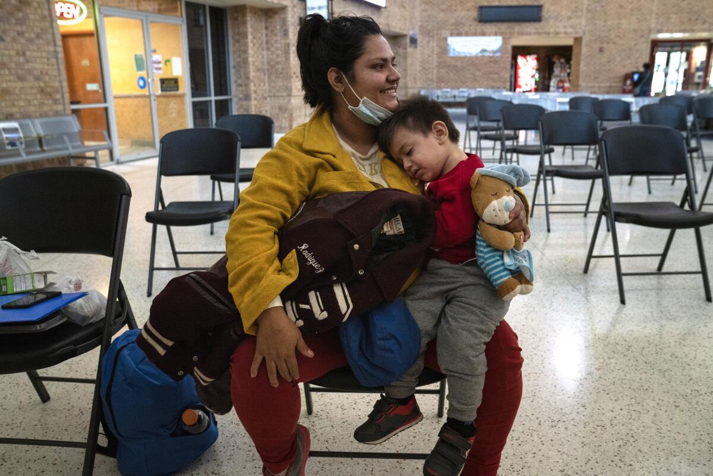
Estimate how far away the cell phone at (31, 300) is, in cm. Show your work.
Edge pixels: (2, 307), (61, 292)
Actual size across the view ≈ 17.0 cm
Size in pixels = √((61 − 2)² + (307 − 292)²) = 61 px
Focal length ≈ 550 px
Distance = focal length × actual size ÷ size in pixels = 550 × 17.0 ÷ 61 = 153.3 cm
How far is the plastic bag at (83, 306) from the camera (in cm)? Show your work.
Edge pixels: (66, 275), (95, 322)
Actual size across the view ≈ 16.3 cm
Size in pixels = √((95 − 66)² + (322 − 275)²) = 55 px
Distance = focal length × actual size ÷ size in pixels = 550 × 16.3 ÷ 55 = 163.0 cm
